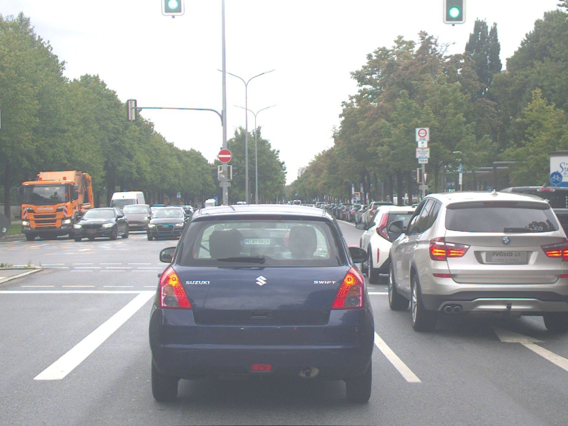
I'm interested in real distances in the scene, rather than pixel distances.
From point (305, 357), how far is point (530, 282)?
5513 mm

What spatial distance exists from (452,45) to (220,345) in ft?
220

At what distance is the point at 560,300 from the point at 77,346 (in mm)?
5265

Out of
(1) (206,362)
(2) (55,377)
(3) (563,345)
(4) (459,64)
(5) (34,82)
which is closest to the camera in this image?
(1) (206,362)

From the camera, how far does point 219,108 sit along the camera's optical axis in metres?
53.4

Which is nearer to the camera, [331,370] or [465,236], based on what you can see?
[331,370]

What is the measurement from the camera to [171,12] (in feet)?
78.4

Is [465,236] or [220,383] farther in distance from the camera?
[465,236]

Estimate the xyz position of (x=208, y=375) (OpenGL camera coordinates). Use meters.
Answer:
(-0.53, -1.12, -8.48)

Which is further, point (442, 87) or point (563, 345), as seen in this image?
point (442, 87)

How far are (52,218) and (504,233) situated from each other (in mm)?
46616

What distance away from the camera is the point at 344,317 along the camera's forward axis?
8597 millimetres

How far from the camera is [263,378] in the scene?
8507mm

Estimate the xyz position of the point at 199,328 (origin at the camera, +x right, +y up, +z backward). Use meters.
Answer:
(-0.60, -0.81, -8.60)

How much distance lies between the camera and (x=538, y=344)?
13.4 meters

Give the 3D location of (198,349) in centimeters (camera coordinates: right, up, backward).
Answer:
(-60, -94, -847)

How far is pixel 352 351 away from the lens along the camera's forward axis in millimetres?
8536

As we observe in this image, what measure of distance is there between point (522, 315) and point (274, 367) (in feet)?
18.2

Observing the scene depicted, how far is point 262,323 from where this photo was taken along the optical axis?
850cm

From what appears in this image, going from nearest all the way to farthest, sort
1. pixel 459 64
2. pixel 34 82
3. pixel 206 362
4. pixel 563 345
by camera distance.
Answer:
pixel 206 362 → pixel 563 345 → pixel 34 82 → pixel 459 64

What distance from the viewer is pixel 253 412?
28.8 ft

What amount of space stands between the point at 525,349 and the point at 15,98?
181 feet

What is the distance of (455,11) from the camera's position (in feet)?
79.0
